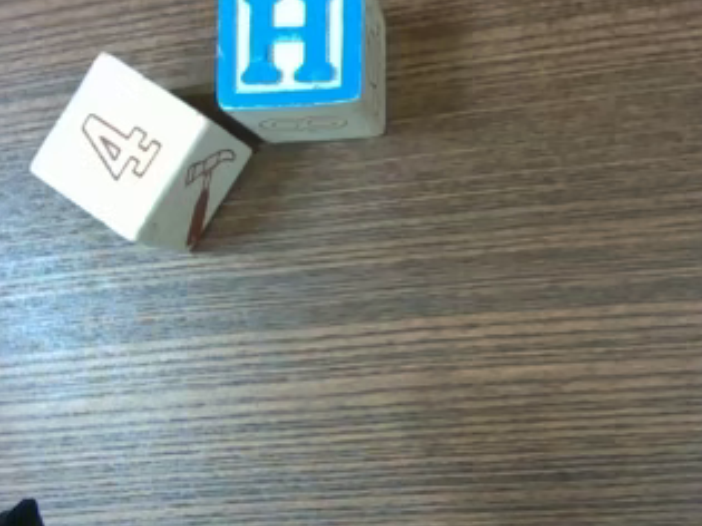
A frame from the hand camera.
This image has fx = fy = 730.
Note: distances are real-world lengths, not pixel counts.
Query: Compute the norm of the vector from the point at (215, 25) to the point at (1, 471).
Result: Roughly 12.6 cm in a straight line.
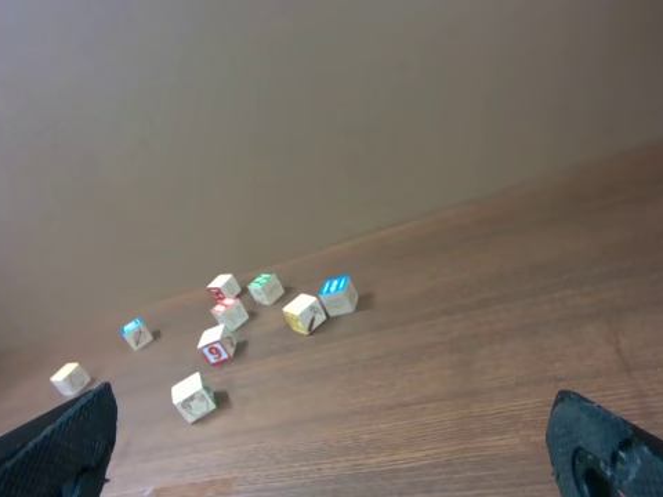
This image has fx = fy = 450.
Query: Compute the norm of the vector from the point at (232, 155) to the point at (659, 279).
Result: Roughly 50.5 cm in a straight line.
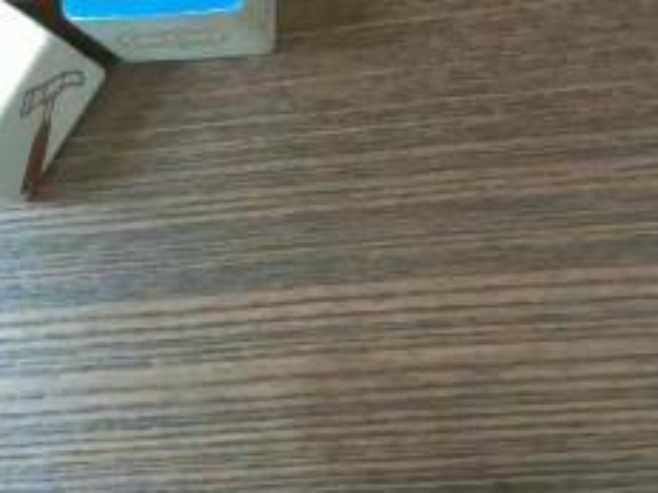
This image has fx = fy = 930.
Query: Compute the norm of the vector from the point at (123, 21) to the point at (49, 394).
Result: Roughly 7.4 cm in a straight line.
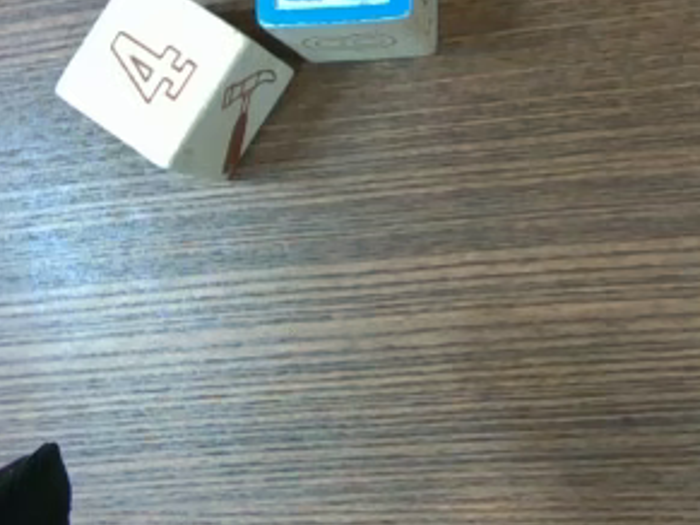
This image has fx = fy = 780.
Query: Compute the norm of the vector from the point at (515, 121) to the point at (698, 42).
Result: Roughly 4.2 cm in a straight line.
